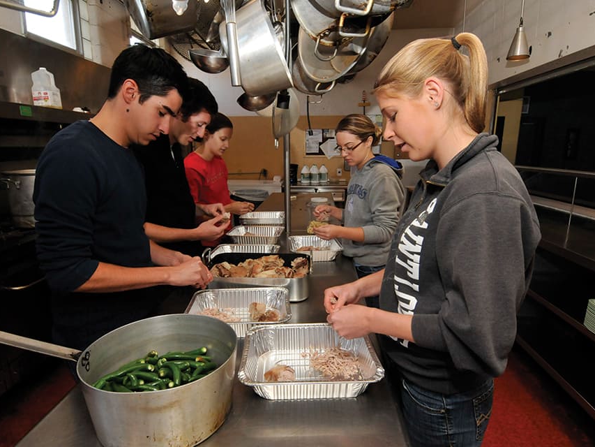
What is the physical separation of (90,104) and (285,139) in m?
2.27

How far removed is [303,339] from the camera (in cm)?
122

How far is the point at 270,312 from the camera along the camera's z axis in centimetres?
134

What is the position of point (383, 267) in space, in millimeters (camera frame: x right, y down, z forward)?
(473, 241, 2098)

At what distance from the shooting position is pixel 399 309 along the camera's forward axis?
1.02 m

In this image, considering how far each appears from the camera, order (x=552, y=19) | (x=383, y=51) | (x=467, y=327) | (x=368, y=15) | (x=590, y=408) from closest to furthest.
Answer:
(x=467, y=327) → (x=368, y=15) → (x=590, y=408) → (x=552, y=19) → (x=383, y=51)

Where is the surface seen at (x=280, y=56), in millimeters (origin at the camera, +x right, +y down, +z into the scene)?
(-64, -602, 1359)

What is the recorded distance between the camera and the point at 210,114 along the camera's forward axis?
87.0 inches

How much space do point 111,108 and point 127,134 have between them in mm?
98

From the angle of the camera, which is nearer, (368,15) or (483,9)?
(368,15)

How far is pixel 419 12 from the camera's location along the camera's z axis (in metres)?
5.10

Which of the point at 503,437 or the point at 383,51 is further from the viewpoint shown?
the point at 383,51

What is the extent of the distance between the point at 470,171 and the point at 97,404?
3.00 feet

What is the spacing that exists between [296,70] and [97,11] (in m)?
2.88

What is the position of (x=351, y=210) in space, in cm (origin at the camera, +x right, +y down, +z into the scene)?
(31, -8, 220)

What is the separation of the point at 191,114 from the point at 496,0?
4.04 m

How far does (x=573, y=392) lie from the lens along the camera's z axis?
2267mm

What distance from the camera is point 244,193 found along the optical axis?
5.55m

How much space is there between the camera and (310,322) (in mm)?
1373

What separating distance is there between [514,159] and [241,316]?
12.9 ft

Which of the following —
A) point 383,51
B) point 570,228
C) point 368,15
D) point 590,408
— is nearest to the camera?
point 368,15

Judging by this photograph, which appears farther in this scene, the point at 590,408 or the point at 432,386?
the point at 590,408

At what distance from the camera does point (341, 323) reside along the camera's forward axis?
1.00 m
